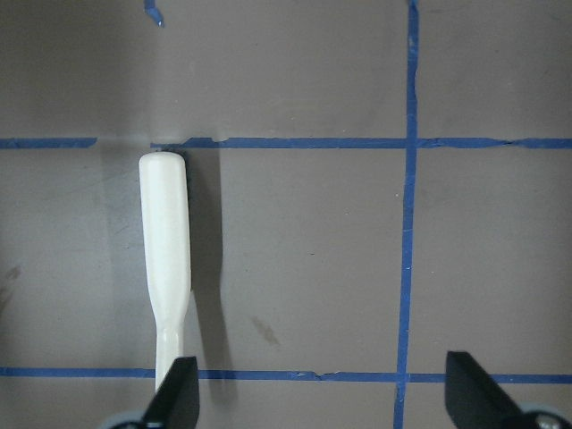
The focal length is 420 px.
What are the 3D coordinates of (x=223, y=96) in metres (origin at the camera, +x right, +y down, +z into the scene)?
(-0.057, -0.106, 0.373)

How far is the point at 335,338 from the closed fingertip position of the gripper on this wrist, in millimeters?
252

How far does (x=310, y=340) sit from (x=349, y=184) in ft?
0.51

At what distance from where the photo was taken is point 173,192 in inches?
13.64

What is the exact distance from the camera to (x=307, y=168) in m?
0.38

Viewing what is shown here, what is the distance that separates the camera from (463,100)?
369 mm

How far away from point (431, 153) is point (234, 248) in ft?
0.66

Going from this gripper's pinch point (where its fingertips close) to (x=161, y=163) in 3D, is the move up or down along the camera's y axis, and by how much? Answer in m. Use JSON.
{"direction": "up", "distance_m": 0.100}

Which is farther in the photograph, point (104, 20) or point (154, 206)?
point (104, 20)

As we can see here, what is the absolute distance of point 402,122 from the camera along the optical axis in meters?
0.37

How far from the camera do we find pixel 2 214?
15.47 inches

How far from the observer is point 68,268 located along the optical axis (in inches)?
15.69

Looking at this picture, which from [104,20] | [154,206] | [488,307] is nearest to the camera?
[154,206]

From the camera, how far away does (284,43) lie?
366mm

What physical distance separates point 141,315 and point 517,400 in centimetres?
37.8

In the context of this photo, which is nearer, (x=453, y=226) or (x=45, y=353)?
(x=453, y=226)

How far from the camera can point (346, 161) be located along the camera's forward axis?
14.92 inches

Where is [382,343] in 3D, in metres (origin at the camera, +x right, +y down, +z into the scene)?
(0.092, 0.125, 0.402)

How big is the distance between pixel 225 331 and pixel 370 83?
0.878 feet

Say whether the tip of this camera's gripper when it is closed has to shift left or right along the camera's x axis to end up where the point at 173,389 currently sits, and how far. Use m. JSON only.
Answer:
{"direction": "left", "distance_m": 0.045}

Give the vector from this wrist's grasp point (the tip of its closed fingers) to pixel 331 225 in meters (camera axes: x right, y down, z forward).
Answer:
(0.029, -0.047, 0.227)

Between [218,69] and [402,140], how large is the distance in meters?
0.18

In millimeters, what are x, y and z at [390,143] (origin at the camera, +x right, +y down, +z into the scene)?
(92, -64, 376)

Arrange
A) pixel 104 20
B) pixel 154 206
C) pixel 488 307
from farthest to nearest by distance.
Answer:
1. pixel 488 307
2. pixel 104 20
3. pixel 154 206

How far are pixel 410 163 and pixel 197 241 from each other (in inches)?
8.24

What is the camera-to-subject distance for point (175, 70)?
37.1cm

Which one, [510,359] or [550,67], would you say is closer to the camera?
[550,67]
